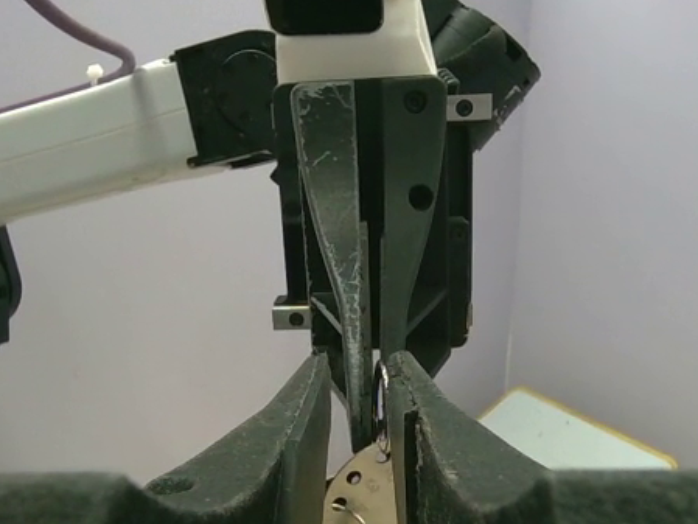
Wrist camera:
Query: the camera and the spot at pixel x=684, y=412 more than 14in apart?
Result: yes
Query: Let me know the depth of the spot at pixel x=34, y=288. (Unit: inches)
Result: 26.6
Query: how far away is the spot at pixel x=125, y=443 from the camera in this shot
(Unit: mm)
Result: 743
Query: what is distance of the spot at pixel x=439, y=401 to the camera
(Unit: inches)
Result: 4.2
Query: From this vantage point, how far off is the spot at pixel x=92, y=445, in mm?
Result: 726
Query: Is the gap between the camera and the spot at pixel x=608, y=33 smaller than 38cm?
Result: no
